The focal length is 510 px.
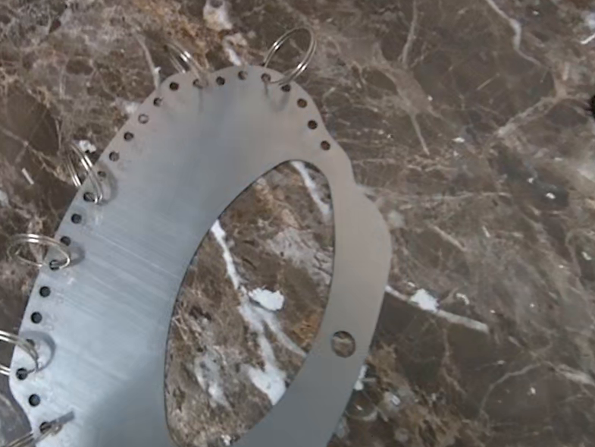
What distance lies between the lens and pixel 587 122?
0.268m

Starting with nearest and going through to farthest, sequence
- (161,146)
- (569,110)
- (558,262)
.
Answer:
(161,146), (558,262), (569,110)

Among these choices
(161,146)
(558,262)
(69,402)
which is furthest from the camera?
(558,262)

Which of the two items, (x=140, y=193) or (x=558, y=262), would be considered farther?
(x=558, y=262)

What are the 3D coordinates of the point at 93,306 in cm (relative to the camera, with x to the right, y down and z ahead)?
(-7.1, 2.7, 16.8)

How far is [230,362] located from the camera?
17.9cm

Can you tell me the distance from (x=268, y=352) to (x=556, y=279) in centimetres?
11.5

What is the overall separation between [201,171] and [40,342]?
3.41 inches

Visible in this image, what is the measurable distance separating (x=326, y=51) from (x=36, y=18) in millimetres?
124

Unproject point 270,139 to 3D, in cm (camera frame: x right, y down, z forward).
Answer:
(-1.3, -3.1, 21.5)

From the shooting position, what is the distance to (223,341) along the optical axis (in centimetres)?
18.1

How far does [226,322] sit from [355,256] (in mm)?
55

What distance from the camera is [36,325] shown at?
159 mm

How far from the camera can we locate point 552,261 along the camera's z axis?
23.6 cm

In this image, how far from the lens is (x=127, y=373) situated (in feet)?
0.536

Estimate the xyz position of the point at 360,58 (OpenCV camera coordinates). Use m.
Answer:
(0.022, -0.063, 0.246)

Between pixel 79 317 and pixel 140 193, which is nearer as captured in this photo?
pixel 79 317

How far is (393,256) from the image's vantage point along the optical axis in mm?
215

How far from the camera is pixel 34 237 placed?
0.171m

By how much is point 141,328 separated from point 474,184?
144 millimetres

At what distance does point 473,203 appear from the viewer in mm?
235

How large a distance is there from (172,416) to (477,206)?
143 millimetres

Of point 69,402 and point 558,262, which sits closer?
point 69,402
